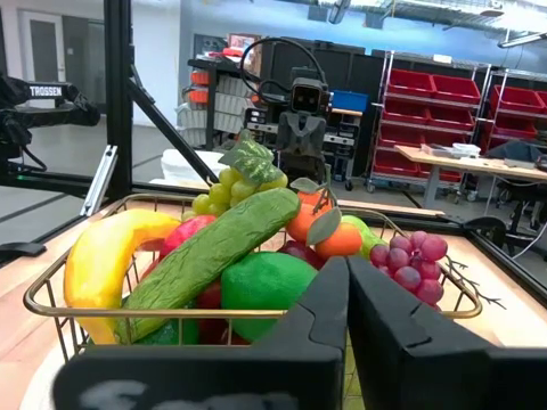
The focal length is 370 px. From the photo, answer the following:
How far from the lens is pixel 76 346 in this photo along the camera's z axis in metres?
0.250

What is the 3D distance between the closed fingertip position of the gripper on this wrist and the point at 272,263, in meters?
0.137

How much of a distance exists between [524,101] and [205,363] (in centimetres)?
539.8

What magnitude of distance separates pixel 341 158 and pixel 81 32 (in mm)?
4016

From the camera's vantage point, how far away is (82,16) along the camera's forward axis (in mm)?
5301

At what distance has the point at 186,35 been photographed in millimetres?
5264

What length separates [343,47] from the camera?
14.912 feet

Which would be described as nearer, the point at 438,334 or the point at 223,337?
the point at 438,334

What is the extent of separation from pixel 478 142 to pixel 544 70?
5.229 feet

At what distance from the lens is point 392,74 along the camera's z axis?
4247 mm

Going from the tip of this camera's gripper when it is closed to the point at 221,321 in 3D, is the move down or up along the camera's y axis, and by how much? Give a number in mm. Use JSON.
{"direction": "down", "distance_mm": 54}

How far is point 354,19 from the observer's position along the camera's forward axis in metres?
5.036

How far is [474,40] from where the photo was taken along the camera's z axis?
15.973ft

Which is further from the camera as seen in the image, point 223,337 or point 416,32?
point 416,32

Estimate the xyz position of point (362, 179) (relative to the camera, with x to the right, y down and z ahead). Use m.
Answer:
(1.140, -0.325, 4.611)

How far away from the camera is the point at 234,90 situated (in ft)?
8.864

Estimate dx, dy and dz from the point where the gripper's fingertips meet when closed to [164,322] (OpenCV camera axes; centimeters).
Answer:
(-8.6, 5.3, 12.3)

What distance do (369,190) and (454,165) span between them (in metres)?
1.991

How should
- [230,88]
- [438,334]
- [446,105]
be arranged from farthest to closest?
[446,105], [230,88], [438,334]

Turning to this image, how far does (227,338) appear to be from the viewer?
232 millimetres

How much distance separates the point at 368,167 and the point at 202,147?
94.50 inches

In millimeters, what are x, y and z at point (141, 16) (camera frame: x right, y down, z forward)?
(-1791, -2587, 5232)

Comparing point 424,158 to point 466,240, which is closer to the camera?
point 466,240

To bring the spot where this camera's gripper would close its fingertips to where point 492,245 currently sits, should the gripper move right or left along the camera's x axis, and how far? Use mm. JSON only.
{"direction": "right", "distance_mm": 393}

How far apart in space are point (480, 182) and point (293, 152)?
4511 millimetres

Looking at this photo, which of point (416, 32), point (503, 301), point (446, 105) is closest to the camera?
point (503, 301)

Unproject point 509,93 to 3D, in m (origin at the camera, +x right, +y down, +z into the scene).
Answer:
(2.916, -1.374, 4.284)
